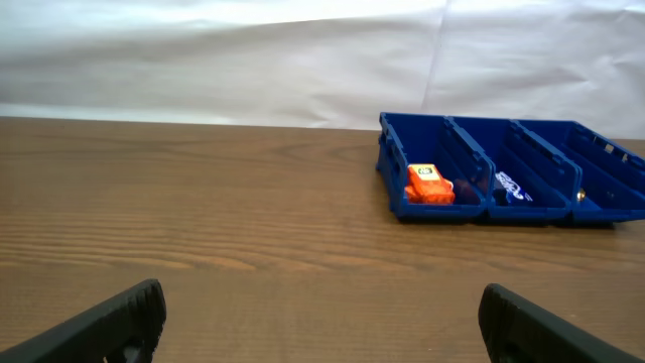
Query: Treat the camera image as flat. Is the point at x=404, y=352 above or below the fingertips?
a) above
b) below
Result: b) below
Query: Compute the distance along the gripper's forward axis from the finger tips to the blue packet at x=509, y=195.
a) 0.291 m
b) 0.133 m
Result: a) 0.291 m
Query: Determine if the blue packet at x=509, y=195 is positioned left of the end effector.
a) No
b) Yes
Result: a) No
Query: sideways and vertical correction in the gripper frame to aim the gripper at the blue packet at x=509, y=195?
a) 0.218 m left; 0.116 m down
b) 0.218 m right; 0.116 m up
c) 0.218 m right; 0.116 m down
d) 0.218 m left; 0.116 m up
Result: c) 0.218 m right; 0.116 m down
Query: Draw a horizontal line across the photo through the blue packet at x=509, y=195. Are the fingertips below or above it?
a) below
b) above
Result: a) below
